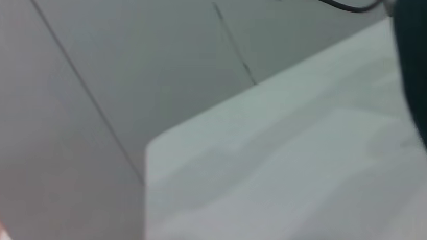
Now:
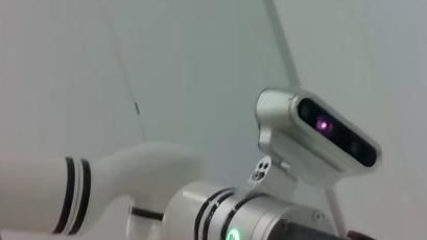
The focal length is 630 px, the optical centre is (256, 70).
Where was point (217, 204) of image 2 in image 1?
out of view
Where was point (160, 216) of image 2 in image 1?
out of view
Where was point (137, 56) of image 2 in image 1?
out of view
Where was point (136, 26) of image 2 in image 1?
out of view
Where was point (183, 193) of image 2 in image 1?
out of view
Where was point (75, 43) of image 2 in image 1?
out of view
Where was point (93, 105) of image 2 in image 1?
out of view
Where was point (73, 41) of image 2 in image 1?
out of view
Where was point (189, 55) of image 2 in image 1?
out of view
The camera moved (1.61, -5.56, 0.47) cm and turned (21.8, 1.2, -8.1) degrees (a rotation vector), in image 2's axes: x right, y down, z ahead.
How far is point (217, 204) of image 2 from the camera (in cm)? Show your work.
In image 1: out of view, so can't triangulate
Depth ~ 45.6 cm
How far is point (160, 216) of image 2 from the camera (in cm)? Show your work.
In image 1: out of view, so can't triangulate
Depth ~ 51.0 cm
